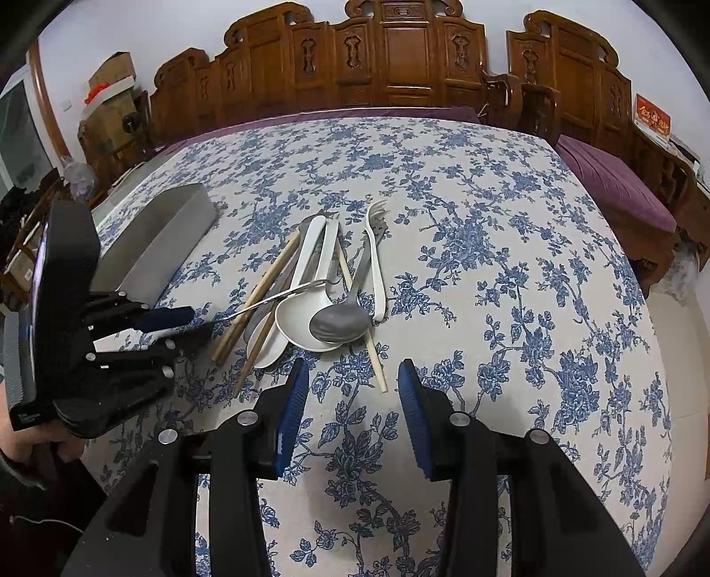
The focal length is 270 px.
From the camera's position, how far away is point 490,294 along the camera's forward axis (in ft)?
0.70

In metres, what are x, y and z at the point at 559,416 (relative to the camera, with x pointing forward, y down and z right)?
(0.142, 0.085, 0.149)

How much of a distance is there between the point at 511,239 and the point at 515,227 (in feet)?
0.08

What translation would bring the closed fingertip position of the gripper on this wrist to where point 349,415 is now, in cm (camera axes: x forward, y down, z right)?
(4.1, 4.1, -0.3)

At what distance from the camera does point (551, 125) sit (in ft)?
1.53

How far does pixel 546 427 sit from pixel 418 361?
110 millimetres

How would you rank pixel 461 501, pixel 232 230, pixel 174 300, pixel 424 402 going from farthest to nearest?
pixel 232 230 > pixel 174 300 > pixel 424 402 > pixel 461 501

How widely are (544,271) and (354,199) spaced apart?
0.763 ft

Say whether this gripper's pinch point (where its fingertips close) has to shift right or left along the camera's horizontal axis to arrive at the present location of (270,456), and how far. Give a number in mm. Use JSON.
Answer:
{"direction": "left", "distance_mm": 23}

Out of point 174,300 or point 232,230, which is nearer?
point 174,300

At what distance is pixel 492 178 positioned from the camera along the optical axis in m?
0.33

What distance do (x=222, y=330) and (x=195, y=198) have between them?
19.3cm

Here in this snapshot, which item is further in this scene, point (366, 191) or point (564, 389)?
point (366, 191)

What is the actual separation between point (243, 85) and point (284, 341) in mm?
1574

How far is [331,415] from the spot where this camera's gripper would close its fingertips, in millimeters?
62

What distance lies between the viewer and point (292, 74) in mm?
989

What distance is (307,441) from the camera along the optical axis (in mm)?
162

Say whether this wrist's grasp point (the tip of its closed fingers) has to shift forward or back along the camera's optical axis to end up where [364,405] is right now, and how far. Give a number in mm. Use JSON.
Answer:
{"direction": "forward", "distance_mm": 45}

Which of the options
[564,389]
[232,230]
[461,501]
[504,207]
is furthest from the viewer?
[232,230]

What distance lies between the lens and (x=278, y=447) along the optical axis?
6.7cm

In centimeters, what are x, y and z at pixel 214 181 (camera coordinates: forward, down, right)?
(43.5, -22.4, -26.4)

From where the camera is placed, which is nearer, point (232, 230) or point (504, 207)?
point (504, 207)

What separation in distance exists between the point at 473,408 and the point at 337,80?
4.493 feet

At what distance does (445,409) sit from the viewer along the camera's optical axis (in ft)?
0.29

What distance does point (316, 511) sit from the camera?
132 millimetres

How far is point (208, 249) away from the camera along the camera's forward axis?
0.30 metres

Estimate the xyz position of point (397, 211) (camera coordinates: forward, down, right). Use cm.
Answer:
(29.7, -10.0, 5.0)
